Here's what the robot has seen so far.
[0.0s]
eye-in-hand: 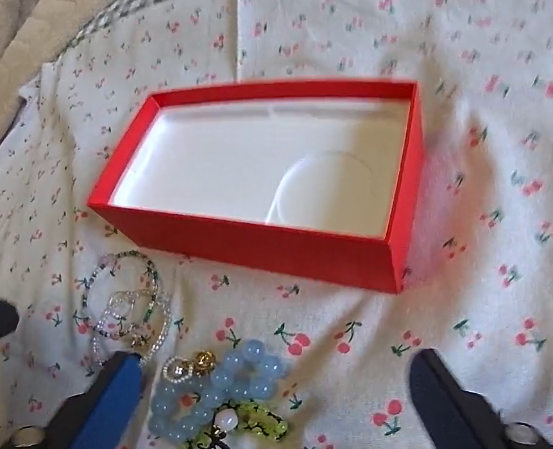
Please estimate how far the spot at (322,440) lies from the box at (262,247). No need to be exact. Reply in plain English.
approx 9 cm
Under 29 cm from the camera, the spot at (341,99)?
Yes.
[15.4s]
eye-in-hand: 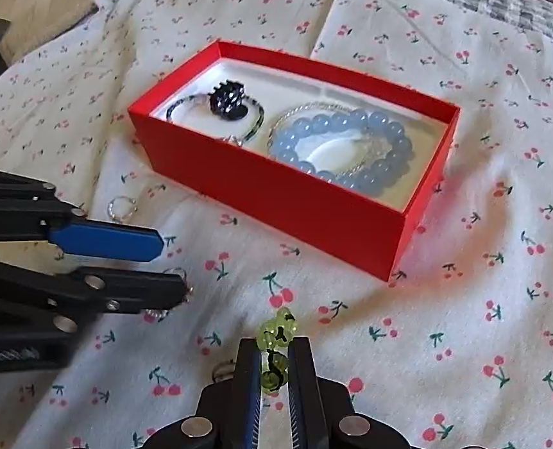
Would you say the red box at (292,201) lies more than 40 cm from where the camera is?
No.
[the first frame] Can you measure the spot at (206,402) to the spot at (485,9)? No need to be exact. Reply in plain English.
Close to 33 cm.
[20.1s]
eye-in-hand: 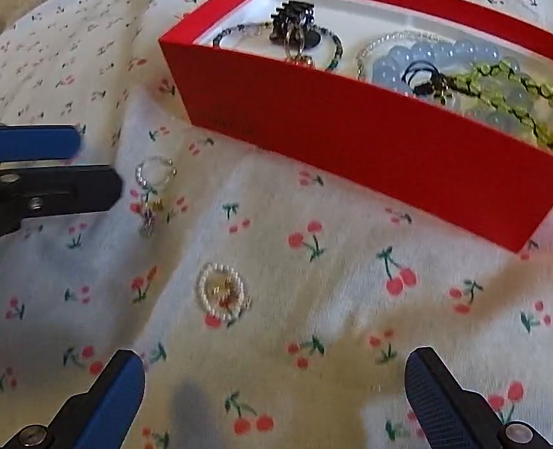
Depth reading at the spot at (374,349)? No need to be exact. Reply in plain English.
13 cm, roughly.
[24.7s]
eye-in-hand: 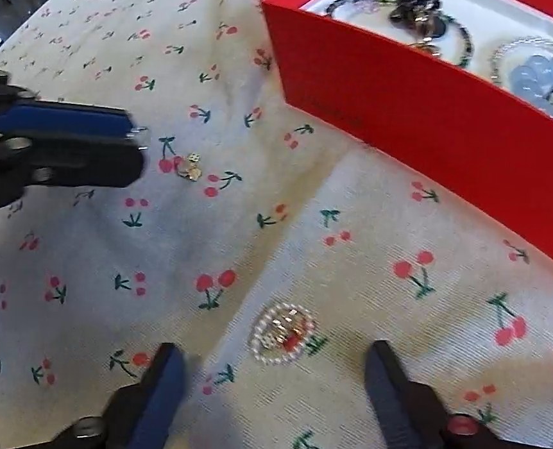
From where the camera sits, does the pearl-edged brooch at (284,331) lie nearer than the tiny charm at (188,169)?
Yes.
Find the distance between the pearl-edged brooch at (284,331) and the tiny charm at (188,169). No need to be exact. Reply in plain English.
Looks like 8 cm.
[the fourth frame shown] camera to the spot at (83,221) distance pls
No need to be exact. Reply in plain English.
It's 16 cm away.
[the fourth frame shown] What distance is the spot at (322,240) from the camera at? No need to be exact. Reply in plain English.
Roughly 14 cm from the viewpoint.
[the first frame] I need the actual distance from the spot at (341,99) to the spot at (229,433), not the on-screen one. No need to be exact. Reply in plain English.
19 cm or so.
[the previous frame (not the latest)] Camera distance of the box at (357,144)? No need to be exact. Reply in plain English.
Roughly 15 cm from the viewpoint.
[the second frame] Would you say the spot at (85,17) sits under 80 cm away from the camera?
Yes.
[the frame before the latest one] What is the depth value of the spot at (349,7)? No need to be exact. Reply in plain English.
About 18 cm from the camera.
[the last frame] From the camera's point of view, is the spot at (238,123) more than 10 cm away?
Yes.
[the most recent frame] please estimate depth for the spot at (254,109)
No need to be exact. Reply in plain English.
Estimated at 18 cm.
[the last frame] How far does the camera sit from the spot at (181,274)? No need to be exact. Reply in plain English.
Maybe 14 cm.
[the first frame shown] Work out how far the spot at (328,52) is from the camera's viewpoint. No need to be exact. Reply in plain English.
Looks like 28 cm.
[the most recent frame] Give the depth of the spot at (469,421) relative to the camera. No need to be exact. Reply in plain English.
Somewhere near 7 cm.
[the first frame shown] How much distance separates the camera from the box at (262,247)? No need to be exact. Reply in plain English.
19 cm, roughly.
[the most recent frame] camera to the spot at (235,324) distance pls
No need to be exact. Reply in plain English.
I'd estimate 13 cm.
